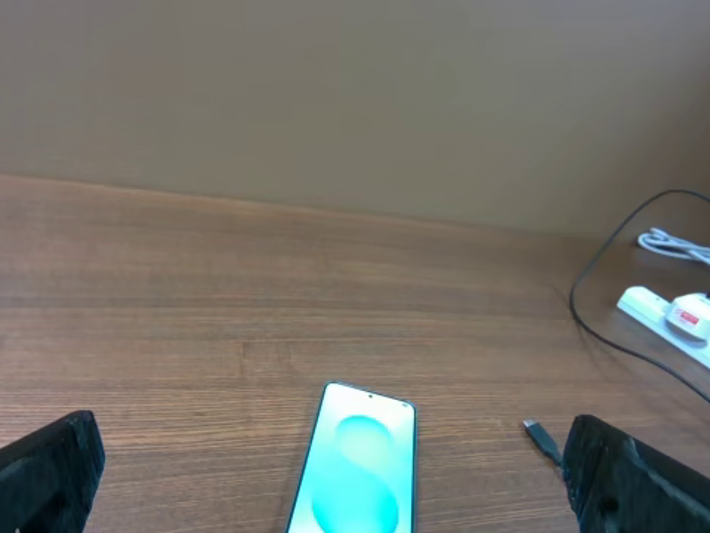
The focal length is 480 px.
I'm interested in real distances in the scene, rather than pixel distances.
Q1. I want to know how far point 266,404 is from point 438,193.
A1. Approximately 45.3 centimeters

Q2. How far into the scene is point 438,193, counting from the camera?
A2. Approximately 69.2 centimeters

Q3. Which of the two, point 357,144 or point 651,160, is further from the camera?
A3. Point 651,160

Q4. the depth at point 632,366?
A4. Approximately 49.0 centimeters

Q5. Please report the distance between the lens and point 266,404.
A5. Approximately 32.6 centimeters

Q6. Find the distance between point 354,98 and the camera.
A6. Approximately 58.9 centimeters

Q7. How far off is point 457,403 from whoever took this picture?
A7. Approximately 37.5 centimeters

